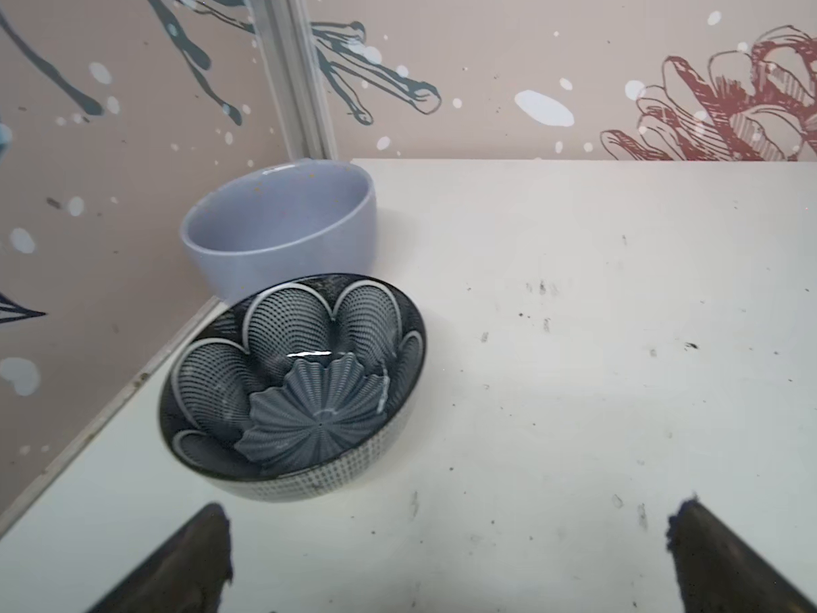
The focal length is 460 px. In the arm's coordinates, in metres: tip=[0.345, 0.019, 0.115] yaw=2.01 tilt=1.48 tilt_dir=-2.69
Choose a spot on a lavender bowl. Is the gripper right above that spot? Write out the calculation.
Lavender bowl: at (280, 226)
Where the gripper would land: below the picture
Error right in the picture ≈ -0.126 m
Error up in the picture ≈ 0.248 m
Picture right, in the arm's axes = (cos(yaw), sin(yaw)) = (cos(2.01), sin(2.01)) = (-0.425, 0.905)
Picture up, in the arm's axes = (-sin(yaw), cos(yaw)) = (-0.905, -0.425)
Move = error right × picture right + error up × picture up = -0.126 × (-0.425, 0.905) + 0.248 × (-0.905, -0.425) = (-0.171, -0.219) m
New position = tip + move = (0.345, 0.019) + (-0.171, -0.219) = (0.174, -0.200) m
Length of the move = √((-0.171)² + (-0.219)²) = 0.278 m
Lined up (within 0.02 m)? 0.278 ≥ 0.02, so no
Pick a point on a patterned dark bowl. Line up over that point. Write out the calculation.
Patterned dark bowl: at (295, 386)
Where the gripper would land: below the picture
Error right in the picture ≈ -0.085 m
Error up in the picture ≈ 0.120 m
Picture right, in the arm's axes = (cos(yaw), sin(yaw)) = (cos(2.01), sin(2.01)) = (-0.425, 0.905)
Picture up, in the arm's axes = (-sin(yaw), cos(yaw)) = (-0.905, -0.425)
Move = error right × picture right + error up × picture up = -0.085 × (-0.425, 0.905) + 0.120 × (-0.905, -0.425) = (-0.072, -0.128) m
New position = tip + move = (0.345, 0.019) + (-0.072, -0.128) = (0.273, -0.109) m
Length of the move = √((-0.072)² + (-0.128)²) = 0.147 m
Lined up already (within 0.02 m)? 0.147 ≥ 0.02, so no
